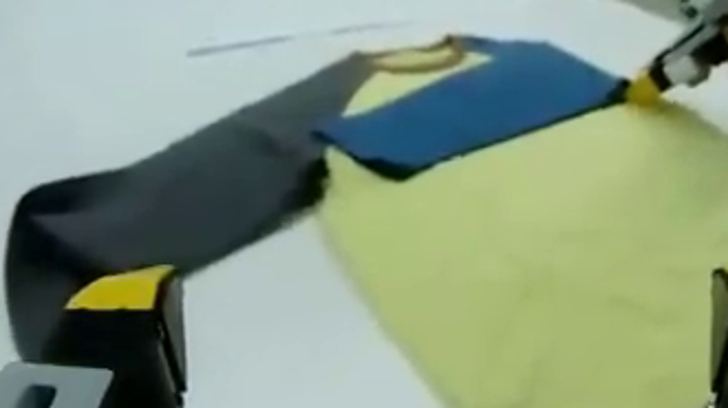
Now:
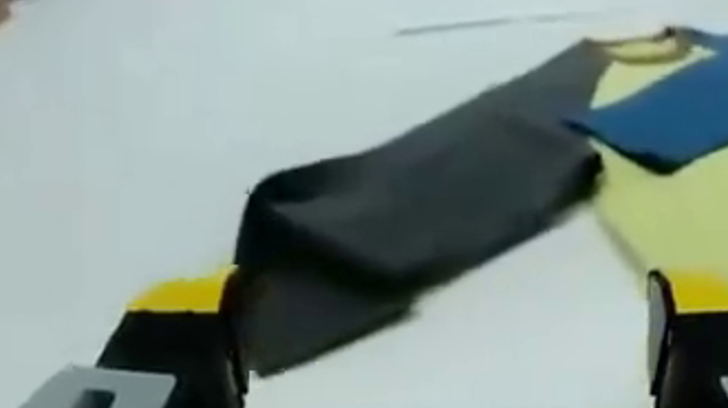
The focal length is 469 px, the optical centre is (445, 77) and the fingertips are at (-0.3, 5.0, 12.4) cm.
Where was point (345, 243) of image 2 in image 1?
[92, 252]
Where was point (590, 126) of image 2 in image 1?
[333, 135]
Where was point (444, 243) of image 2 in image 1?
[176, 251]
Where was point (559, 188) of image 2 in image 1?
[284, 196]
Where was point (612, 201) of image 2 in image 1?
[335, 208]
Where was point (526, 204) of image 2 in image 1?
[254, 211]
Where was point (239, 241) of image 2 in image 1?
[8, 252]
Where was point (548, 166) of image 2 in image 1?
[279, 175]
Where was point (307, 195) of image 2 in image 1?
[68, 207]
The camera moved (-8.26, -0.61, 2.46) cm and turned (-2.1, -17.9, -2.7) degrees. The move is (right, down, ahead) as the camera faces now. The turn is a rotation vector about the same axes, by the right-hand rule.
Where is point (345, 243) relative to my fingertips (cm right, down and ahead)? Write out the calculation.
In image 1: (92, 252)
Lens distortion: too large to triangulate
Depth ~ 22.9 cm
Right of the camera ~ -5.2 cm
Down from the camera ~ 8.7 cm
Offset = (right, down, depth) - fingertips = (-5.2, 8.7, 22.9) - (-0.3, 5.0, 12.4) = (-4.9, 3.7, 10.5) cm
Would closing now pinch that exact spot? no
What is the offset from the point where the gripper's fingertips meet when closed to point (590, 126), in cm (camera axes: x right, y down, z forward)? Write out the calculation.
In image 1: (333, 135)
Lens distortion: too large to triangulate
Depth ~ 32.9 cm
Right of the camera ~ 10.5 cm
Down from the camera ~ 3.6 cm
Offset = (right, down, depth) - fingertips = (10.5, 3.6, 32.9) - (-0.3, 5.0, 12.4) = (10.8, -1.4, 20.5) cm
Would closing now pinch that exact spot? no
